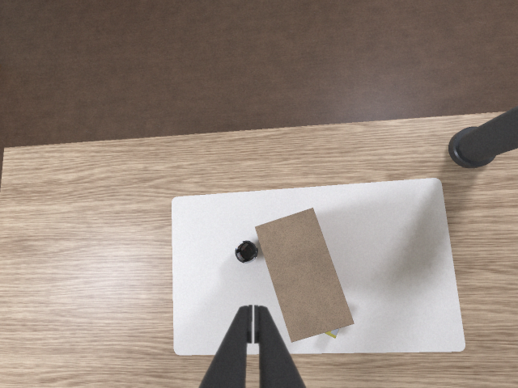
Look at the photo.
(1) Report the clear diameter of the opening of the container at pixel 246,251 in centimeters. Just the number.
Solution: 4
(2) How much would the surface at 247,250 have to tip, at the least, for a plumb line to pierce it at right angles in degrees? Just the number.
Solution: 0
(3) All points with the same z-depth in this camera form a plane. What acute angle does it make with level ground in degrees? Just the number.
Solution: 10
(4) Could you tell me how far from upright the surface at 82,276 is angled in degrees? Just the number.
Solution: 90
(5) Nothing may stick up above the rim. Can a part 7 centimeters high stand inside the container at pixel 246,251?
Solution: No.
